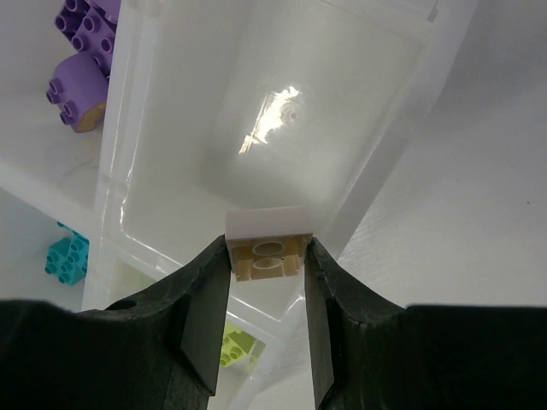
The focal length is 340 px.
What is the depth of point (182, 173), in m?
0.219
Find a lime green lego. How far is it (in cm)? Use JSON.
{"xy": [238, 343], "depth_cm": 27.4}
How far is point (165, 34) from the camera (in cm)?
13.9
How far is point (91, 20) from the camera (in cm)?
20.2
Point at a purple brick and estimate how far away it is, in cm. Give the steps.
Location: (79, 85)
Endpoints: (60, 63), (99, 123)
Span in pixels = √((99 - 60)² + (123 - 63)²) = 72 px
Physical span ≈ 4.5 cm
Depth = focal length × physical span / span in pixels = 340 × 4.5 / 72 = 21.2 cm
